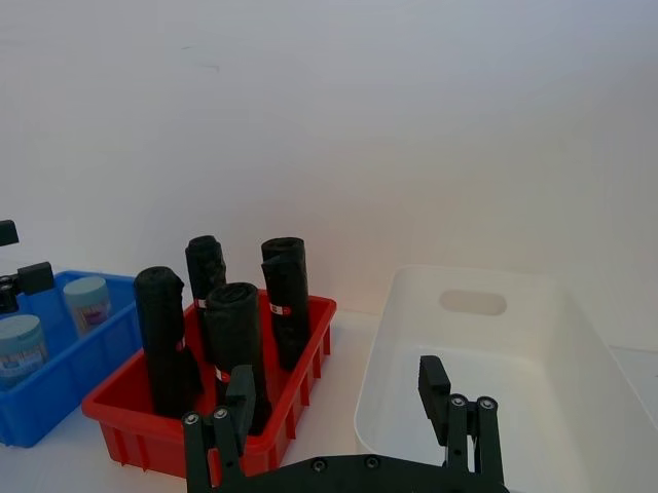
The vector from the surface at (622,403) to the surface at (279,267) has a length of 31.7 cm.
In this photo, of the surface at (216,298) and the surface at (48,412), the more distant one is the surface at (48,412).
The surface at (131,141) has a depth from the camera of 62.2 cm.
